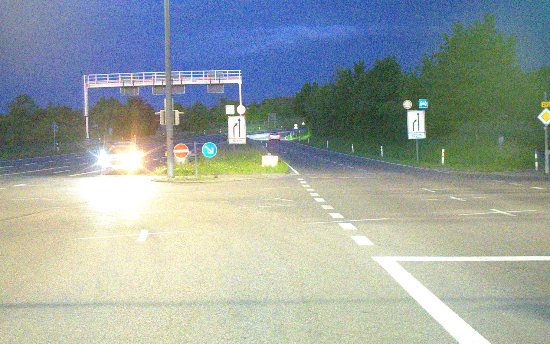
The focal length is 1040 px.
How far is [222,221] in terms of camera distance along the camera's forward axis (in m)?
20.7

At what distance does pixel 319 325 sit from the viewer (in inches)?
349

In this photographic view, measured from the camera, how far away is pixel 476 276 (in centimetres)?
1202

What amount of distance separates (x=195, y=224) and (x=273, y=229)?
1.81m

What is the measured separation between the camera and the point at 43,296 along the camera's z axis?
10.4 m

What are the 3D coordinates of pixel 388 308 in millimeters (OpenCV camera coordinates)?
(1062, 1269, 9696)

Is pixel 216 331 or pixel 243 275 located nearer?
pixel 216 331

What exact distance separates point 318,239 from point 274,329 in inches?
319

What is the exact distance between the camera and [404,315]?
9258mm

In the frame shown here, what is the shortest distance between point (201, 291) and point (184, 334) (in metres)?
2.51

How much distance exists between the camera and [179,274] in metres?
12.3

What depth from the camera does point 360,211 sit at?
23.8 m

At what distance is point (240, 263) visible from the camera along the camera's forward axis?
13.4 meters

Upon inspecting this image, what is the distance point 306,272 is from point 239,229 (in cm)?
664

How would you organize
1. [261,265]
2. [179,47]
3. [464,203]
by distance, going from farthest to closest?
[179,47] → [464,203] → [261,265]

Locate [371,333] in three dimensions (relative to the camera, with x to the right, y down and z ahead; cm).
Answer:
(78, 130, 841)

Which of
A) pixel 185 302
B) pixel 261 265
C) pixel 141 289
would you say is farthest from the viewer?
pixel 261 265

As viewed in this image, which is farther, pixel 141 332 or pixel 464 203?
pixel 464 203

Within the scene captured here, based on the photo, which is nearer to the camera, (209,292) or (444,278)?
(209,292)

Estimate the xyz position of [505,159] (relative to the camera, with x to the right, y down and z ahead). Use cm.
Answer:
(1186, -64, 5323)

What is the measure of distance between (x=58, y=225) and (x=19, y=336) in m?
11.6

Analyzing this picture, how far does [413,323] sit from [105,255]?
6.63m

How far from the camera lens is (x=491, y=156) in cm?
6192
